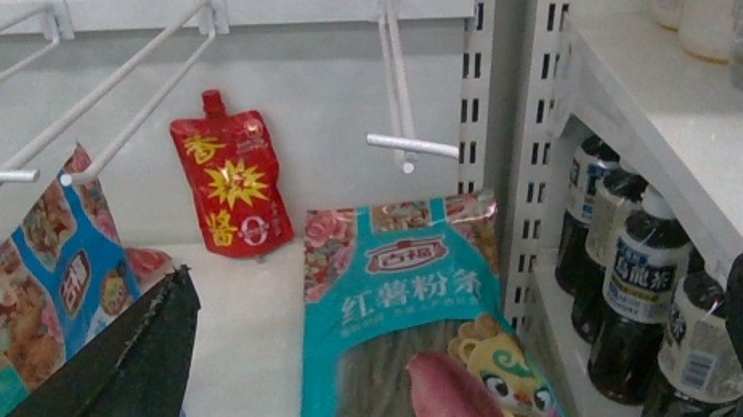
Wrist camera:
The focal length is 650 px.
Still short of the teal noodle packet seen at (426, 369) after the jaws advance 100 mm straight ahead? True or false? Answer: True
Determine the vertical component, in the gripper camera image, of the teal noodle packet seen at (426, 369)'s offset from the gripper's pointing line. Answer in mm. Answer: 310 mm down
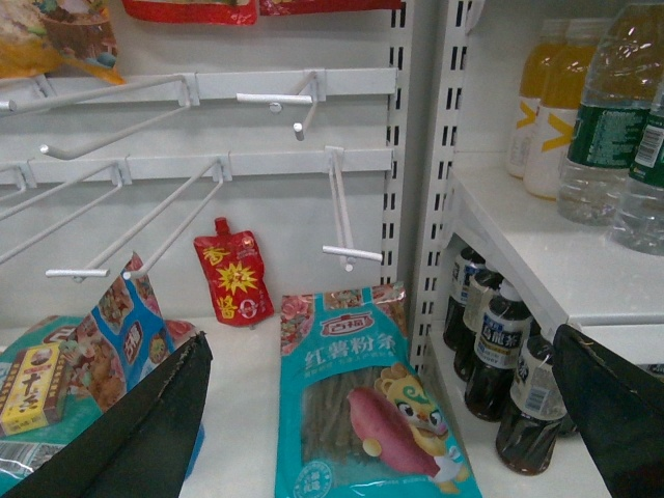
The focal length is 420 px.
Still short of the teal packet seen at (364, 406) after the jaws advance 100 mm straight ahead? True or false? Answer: True
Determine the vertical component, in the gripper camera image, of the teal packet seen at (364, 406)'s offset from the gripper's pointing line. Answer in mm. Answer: 309 mm down
